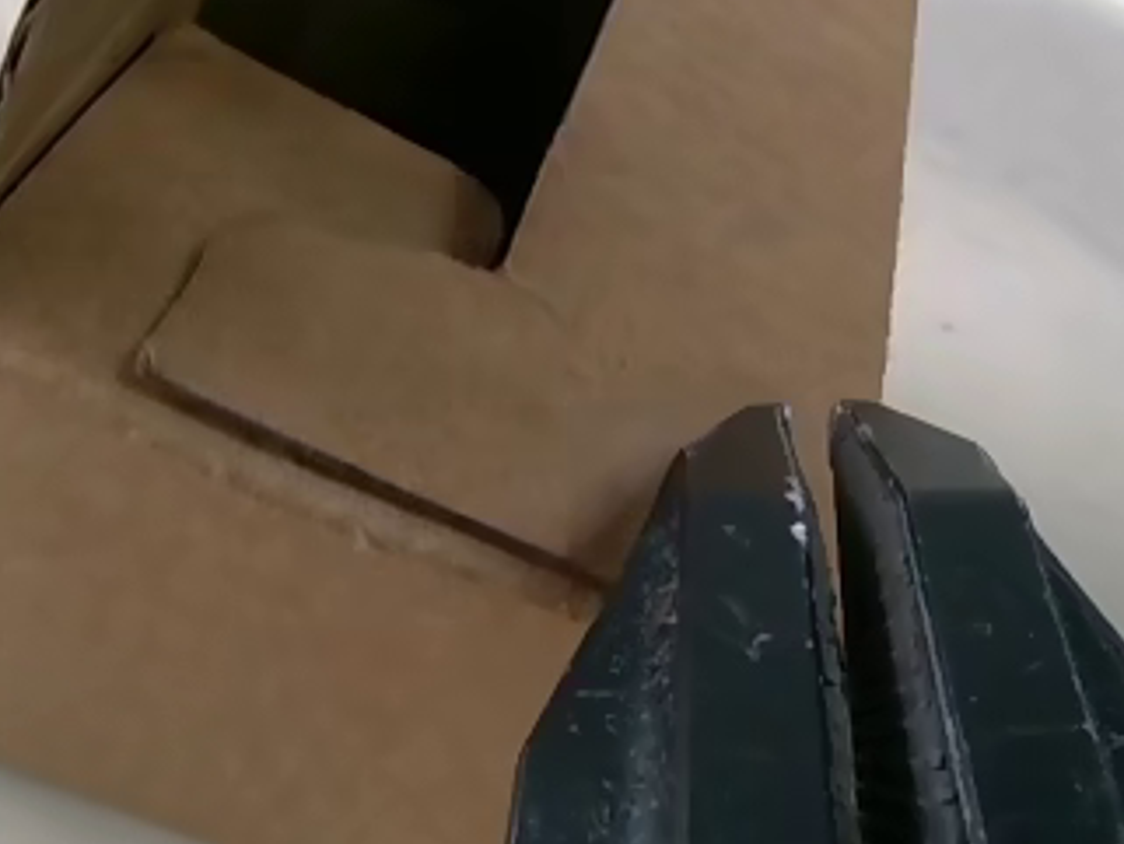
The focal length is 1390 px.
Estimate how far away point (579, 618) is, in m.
0.10
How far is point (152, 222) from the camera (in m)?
0.10
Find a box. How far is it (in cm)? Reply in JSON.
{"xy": [239, 379], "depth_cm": 9.3}
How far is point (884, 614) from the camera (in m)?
0.07
